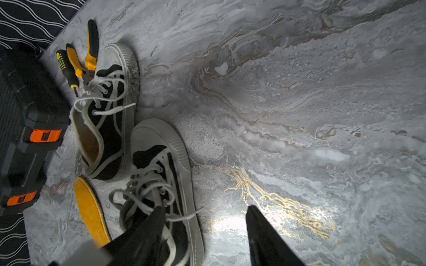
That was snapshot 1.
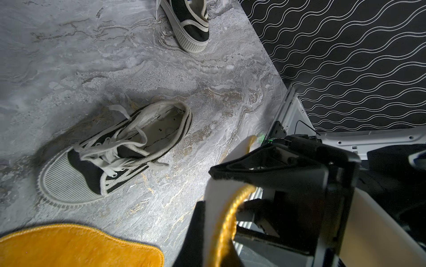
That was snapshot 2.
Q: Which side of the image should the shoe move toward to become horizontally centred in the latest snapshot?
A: right
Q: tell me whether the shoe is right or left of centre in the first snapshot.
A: left
